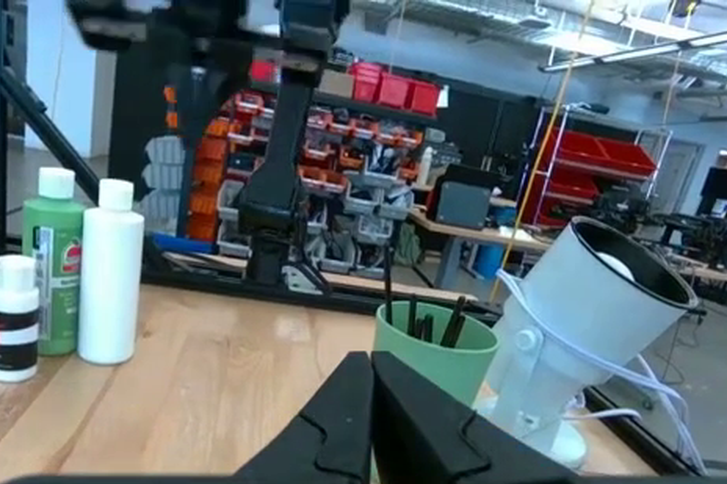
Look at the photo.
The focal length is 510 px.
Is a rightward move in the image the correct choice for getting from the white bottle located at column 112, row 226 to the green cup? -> yes
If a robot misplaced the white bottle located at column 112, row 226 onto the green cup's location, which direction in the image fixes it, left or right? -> left
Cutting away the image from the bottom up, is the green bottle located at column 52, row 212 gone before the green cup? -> no
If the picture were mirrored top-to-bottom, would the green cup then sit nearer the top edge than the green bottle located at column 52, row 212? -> yes
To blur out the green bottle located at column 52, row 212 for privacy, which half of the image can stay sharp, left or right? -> right
